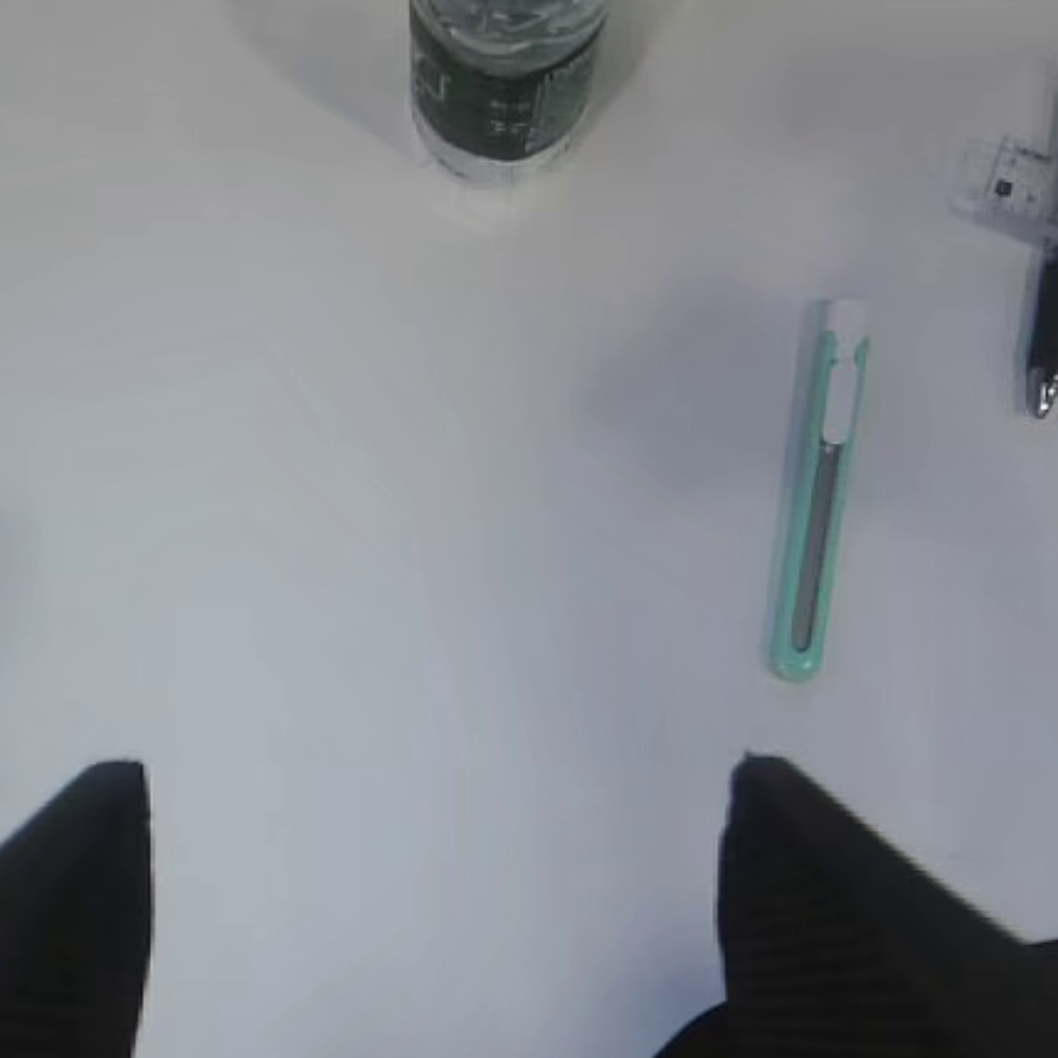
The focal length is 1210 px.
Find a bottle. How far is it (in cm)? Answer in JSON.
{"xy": [501, 43], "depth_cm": 33.7}
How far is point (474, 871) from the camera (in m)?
0.388
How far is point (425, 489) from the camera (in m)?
0.409
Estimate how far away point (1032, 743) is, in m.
0.392
